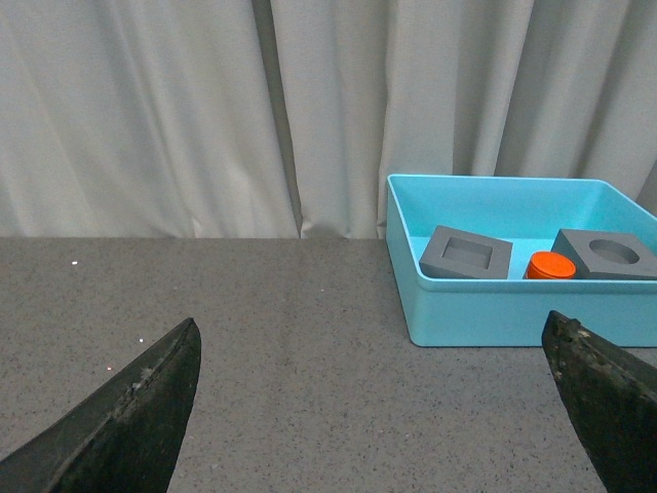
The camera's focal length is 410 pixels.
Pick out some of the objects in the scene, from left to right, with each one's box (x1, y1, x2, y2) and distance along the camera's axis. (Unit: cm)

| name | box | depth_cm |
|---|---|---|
| gray curtain | [0, 0, 657, 237] | 52.7 |
| blue plastic bin | [386, 175, 657, 347] | 38.6 |
| gray block square recess | [420, 226, 512, 279] | 47.0 |
| orange cylinder | [525, 252, 576, 279] | 45.4 |
| gray block square recess | [551, 229, 657, 280] | 46.2 |
| gray block round hole | [589, 239, 640, 265] | 48.8 |

